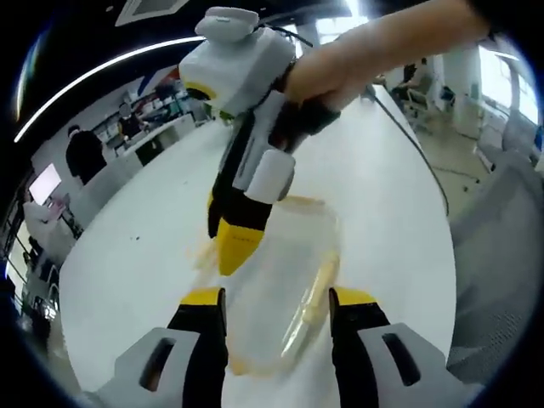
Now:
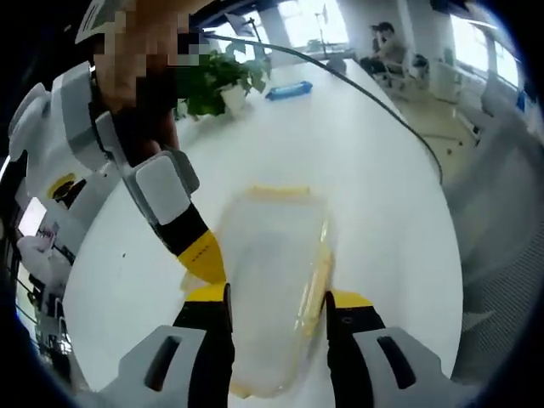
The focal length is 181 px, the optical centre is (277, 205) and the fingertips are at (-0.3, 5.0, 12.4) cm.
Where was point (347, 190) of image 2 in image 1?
[359, 209]
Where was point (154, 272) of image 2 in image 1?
[165, 258]
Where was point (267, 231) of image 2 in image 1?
[280, 234]
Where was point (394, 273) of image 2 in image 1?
[394, 287]
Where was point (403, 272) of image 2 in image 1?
[402, 287]
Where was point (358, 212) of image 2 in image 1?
[366, 229]
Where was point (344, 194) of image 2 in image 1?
[356, 211]
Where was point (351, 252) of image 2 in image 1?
[356, 263]
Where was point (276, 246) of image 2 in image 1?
[287, 248]
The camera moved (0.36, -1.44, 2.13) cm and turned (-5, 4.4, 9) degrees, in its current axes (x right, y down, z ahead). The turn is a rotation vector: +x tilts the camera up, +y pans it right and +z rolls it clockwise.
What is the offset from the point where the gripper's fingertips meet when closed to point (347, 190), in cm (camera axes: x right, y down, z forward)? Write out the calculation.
Match in image 1: (359, 209)
Lens distortion: small
Without the rotation = (359, 209) rotated by (5, -4.4, -9) degrees = (342, 182)
Parallax in y = 182 - 190 = -8 px, too small to triangulate
Estimated depth ≈ 23.9 cm
Right of the camera ≈ 9.8 cm
Down from the camera ≈ -2.0 cm
From the fingertips = (right, down, depth) - fingertips = (9.8, -2.0, 23.9) - (-0.3, 5.0, 12.4) = (10.1, -7.0, 11.5) cm
Between the fingers? no
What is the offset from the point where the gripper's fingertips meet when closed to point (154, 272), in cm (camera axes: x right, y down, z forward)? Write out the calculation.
Match in image 1: (165, 258)
Lens distortion: too large to triangulate
Estimated depth ≈ 24.1 cm
Right of the camera ≈ -21.0 cm
Down from the camera ≈ 11.5 cm
From the fingertips = (right, down, depth) - fingertips = (-21.0, 11.5, 24.1) - (-0.3, 5.0, 12.4) = (-20.7, 6.5, 11.7) cm
Between the fingers? no
